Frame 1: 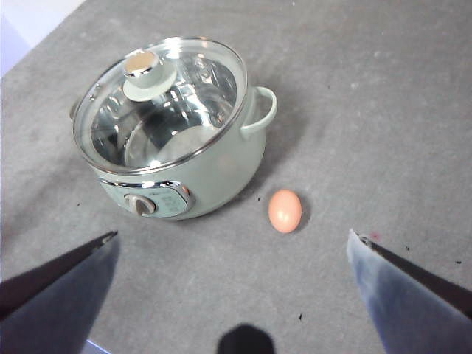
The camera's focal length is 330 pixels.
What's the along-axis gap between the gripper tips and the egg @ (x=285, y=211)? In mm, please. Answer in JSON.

{"answer_mm": 254}

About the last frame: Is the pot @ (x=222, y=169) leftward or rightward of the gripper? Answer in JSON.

{"answer": "left"}

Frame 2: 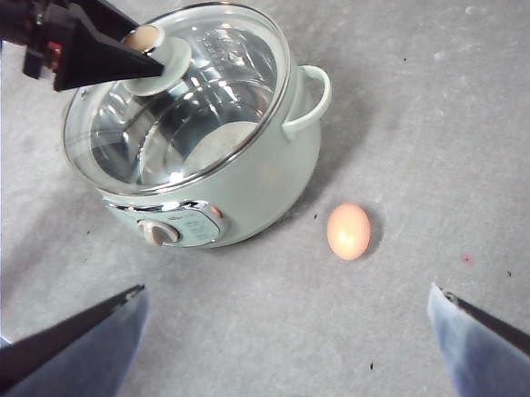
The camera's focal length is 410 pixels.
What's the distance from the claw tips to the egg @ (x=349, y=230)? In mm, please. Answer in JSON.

{"answer_mm": 262}

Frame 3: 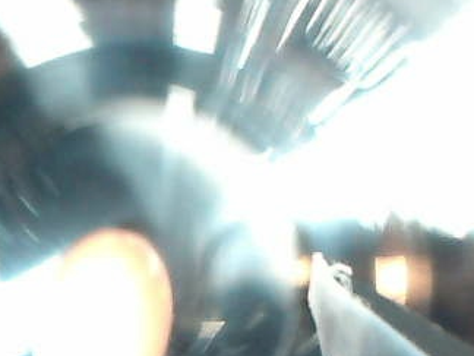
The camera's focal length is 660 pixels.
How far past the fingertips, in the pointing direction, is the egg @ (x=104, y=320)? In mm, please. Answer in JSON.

{"answer_mm": 100}

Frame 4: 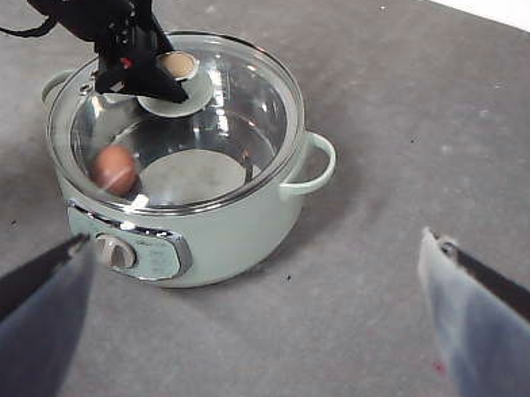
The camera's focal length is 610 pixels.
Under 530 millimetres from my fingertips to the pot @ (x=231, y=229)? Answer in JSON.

{"answer": true}

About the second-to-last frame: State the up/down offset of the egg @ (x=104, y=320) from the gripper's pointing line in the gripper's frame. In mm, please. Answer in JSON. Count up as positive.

{"up_mm": -82}

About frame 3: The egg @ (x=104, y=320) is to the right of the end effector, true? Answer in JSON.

{"answer": false}

